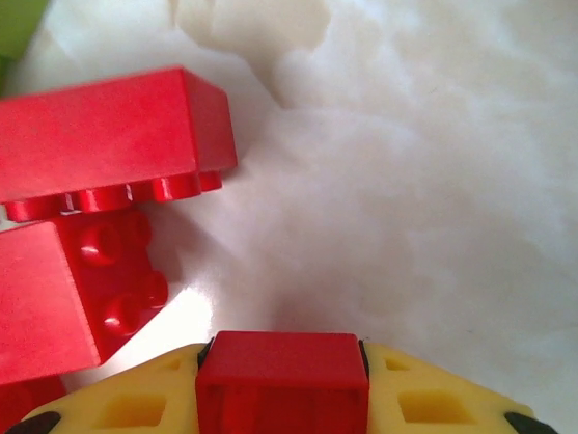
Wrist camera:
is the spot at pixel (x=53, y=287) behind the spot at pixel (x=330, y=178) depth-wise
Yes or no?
No.
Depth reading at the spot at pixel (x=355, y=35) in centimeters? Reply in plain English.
The spot at pixel (x=355, y=35) lies at roughly 9.7 centimeters from the camera.
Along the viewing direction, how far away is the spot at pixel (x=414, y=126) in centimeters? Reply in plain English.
The spot at pixel (x=414, y=126) sits 9.8 centimeters from the camera.
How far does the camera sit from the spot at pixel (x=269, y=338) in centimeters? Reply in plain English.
The picture puts the spot at pixel (x=269, y=338) at a depth of 8.7 centimeters.
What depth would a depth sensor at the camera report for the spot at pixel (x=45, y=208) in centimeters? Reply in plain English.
The picture puts the spot at pixel (x=45, y=208) at a depth of 8.1 centimeters.
